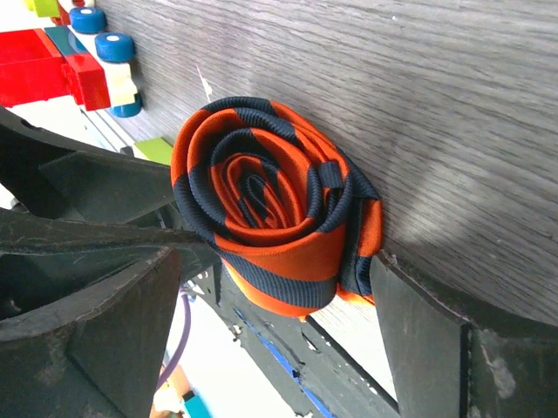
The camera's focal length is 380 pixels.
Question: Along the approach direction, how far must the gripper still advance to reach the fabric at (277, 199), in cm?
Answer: 1.3 cm.

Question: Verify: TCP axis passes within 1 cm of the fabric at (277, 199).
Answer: No.

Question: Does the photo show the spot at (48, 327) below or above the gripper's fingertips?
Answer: Below.

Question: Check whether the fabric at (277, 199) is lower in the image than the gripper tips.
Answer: No.

